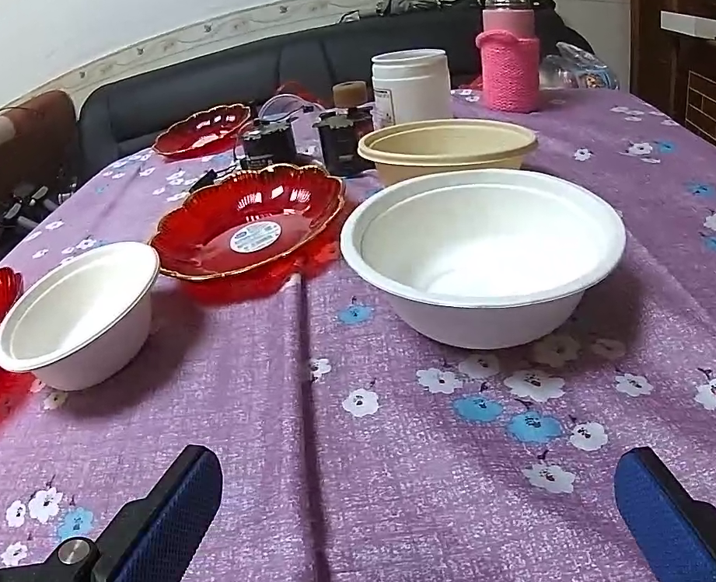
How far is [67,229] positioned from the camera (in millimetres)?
519

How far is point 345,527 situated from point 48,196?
64.52 inches

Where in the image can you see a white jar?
(410, 84)

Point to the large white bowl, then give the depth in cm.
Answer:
(483, 256), 29.7 cm

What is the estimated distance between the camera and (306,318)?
0.290 metres

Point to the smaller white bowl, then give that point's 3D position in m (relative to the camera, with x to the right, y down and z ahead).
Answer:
(75, 313), at (-0.216, 0.015, 0.316)

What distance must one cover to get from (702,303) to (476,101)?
0.499 metres

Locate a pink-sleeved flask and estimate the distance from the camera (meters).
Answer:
(510,50), 0.532 meters

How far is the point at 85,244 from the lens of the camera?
474 millimetres

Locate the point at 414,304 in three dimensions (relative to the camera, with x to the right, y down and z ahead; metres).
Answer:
(0.025, 0.006, 0.210)

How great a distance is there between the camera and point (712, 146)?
410 mm

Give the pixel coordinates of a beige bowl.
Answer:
(447, 147)

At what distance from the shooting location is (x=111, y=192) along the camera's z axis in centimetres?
60.5

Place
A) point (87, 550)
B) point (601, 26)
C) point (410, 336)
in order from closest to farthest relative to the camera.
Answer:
point (87, 550)
point (410, 336)
point (601, 26)

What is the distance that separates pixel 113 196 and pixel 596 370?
0.615 metres

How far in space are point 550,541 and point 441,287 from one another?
168mm

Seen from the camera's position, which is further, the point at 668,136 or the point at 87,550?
the point at 668,136

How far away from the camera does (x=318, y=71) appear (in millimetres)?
1423

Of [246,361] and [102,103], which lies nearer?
[246,361]

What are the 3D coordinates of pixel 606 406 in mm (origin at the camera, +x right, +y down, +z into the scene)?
(114, 53, 194)

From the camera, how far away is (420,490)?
0.595ft

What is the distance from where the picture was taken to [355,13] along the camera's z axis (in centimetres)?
152.9
